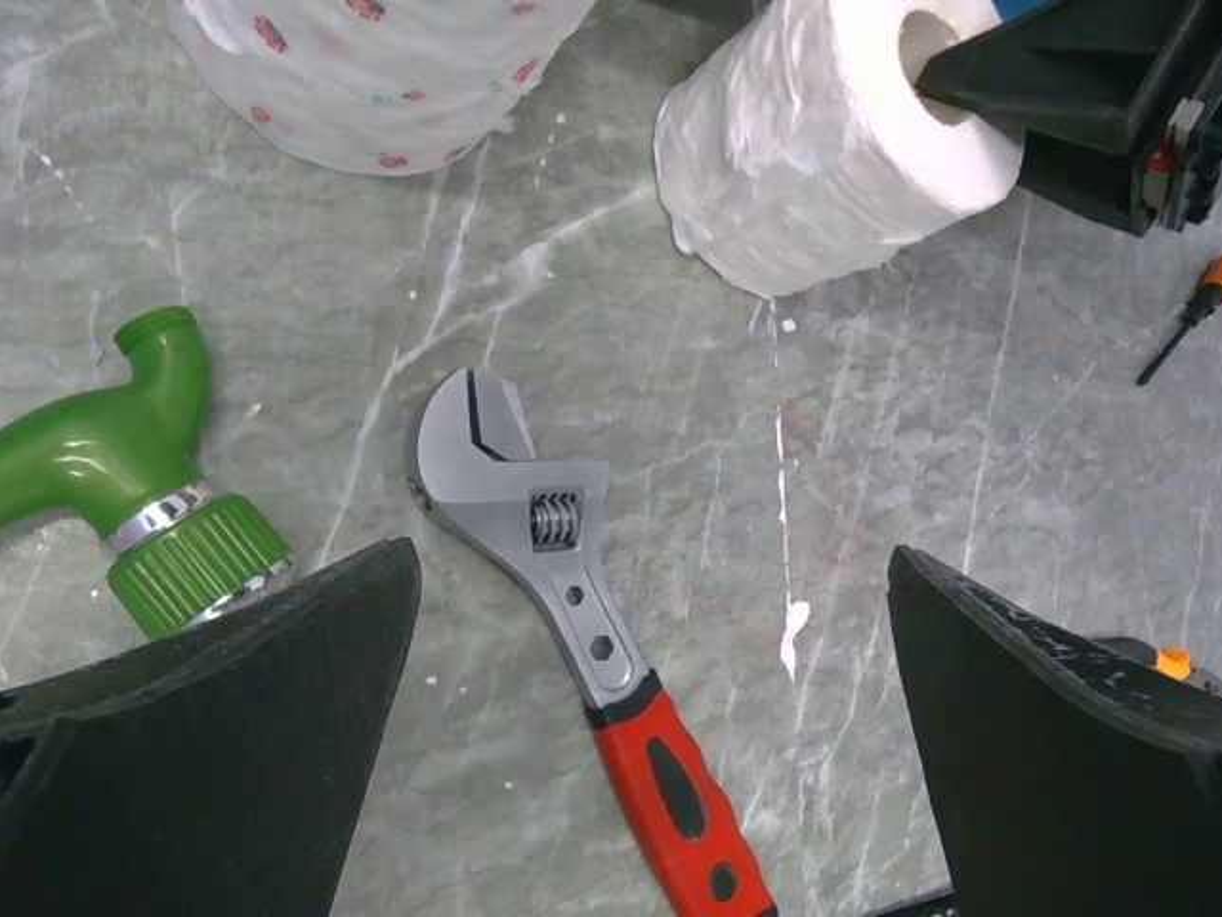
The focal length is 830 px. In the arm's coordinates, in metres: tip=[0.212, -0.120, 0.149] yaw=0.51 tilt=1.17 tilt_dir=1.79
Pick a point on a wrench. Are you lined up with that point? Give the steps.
Wrench: pixel (520, 505)
Spot straight below the gripper: (412, 585)
Error right in the image ~ 0.029 m
Error up in the image ~ 0.026 m
Image right, in the arm's axes = (cos(yaw), sin(yaw)) = (cos(0.51), sin(0.51)) = (0.873, 0.488)
Image up, in the arm's axes = (-sin(yaw), cos(yaw)) = (-0.488, 0.873)
Move = error right * image right + error up * image up = 0.029 * (0.873, 0.488) + 0.026 * (-0.488, 0.873) = (0.013, 0.037) m
Goal = tip + move = (0.212, -0.120) + (0.013, 0.037) = (0.225, -0.083) m
Length of the move = sqrt(0.013**2 + 0.037**2) = 0.039 m
Lined up (within 0.02 m)? 0.039 >= 0.02, so no
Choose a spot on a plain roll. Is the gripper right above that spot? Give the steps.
Plain roll: pixel (818, 167)
Spot straight below the gripper: (412, 585)
Error right in the image ~ 0.094 m
Error up in the image ~ 0.134 m
Image right, in the arm's axes = (cos(yaw), sin(yaw)) = (cos(0.51), sin(0.51)) = (0.873, 0.488)
Image up, in the arm's axes = (-sin(yaw), cos(yaw)) = (-0.488, 0.873)
Move = error right * image right + error up * image up = 0.094 * (0.873, 0.488) + 0.134 * (-0.488, 0.873) = (0.017, 0.163) m
Goal = tip + move = (0.212, -0.120) + (0.017, 0.163) = (0.229, 0.043) m
Length of the move = sqrt(0.017**2 + 0.163**2) = 0.164 m
Lined up (within 0.02 m)? 0.164 >= 0.02, so no
